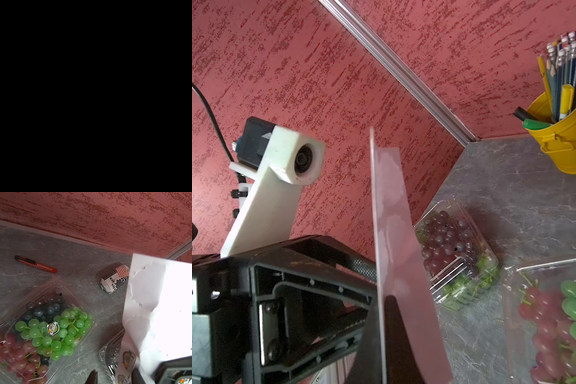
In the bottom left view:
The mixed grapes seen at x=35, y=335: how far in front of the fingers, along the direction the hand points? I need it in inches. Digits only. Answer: 5.2
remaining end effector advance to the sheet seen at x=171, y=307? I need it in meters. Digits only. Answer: 0.006
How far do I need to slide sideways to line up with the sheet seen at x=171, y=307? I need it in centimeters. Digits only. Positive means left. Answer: -3.4
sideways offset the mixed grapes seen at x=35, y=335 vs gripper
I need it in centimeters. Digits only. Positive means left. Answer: +15.1
